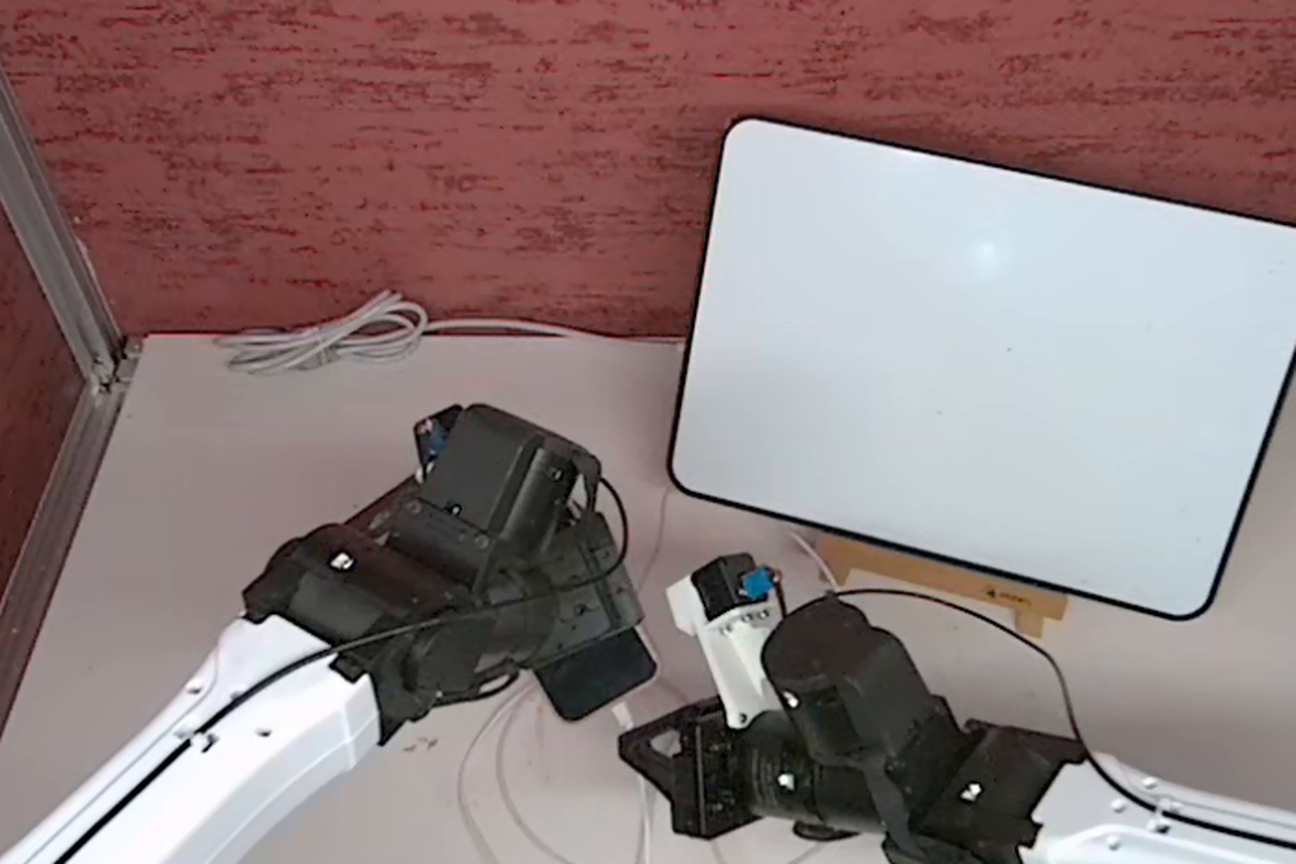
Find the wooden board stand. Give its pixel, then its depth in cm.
(1030, 611), 102.2 cm
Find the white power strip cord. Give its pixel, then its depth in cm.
(386, 317), 121.2 cm
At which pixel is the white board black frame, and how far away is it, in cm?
(1023, 375), 91.8 cm
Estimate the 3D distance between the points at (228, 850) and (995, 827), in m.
0.327
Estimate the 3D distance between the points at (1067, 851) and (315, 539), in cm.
34.6
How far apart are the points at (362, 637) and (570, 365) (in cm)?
73.0
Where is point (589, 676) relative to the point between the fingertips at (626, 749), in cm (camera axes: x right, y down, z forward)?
-2.2, -4.5, -0.5
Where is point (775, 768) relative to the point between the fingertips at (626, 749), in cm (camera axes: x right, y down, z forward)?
8.3, -1.2, -10.6
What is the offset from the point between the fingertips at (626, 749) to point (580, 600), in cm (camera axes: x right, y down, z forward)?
-2.0, -10.0, -10.1
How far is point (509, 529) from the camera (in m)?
0.612
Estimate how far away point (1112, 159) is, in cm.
111.4
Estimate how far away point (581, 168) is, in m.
1.119
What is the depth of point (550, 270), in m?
1.205
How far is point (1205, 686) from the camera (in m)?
0.980
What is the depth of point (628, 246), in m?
1.187
